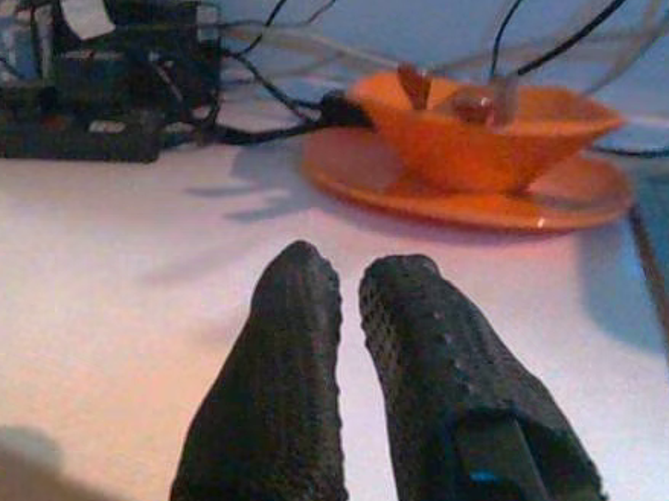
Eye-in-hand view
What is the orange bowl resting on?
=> An orange plate
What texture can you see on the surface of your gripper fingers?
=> Small raised bumps
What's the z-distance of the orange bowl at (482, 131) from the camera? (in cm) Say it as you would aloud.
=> Thirty-six centimetres.
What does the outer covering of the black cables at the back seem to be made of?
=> Plastic or rubber
